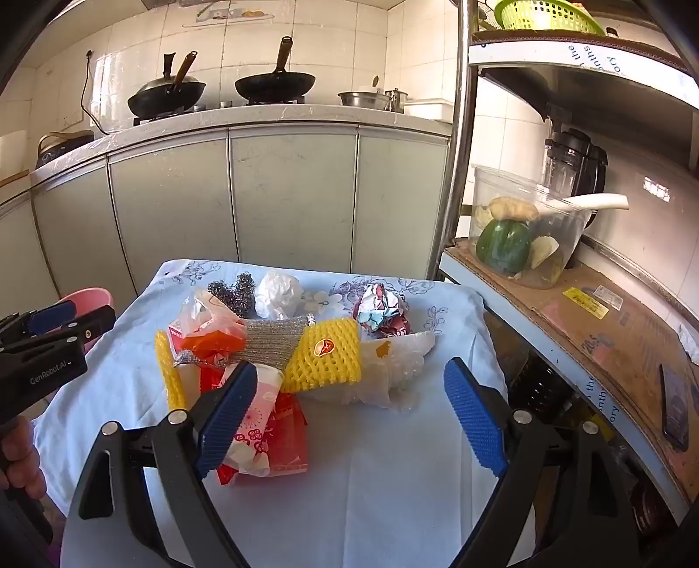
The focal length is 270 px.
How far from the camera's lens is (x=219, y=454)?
6.7 centimetres

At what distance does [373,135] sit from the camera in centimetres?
76.6

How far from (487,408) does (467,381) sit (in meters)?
0.017

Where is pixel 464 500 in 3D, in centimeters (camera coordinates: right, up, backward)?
(9.0, -16.7, -14.9)

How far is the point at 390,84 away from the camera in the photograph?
1.085 m

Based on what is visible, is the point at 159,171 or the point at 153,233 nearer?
the point at 159,171

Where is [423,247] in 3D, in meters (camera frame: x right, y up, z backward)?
(0.303, 0.172, -1.090)

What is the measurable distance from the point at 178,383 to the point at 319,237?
2.468 feet

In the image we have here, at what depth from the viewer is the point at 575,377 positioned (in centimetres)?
24.3

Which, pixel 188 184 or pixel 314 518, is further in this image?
pixel 188 184

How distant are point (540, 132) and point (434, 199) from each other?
514 mm

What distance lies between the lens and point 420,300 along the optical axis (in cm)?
37.1

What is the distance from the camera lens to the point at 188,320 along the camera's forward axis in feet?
0.651

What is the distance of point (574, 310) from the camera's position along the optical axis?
1.014ft

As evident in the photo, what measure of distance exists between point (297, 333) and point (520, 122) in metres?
0.832

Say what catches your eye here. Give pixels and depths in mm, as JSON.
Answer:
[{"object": "pink wrapper", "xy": [258, 411], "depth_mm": 151}]

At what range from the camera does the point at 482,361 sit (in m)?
0.273
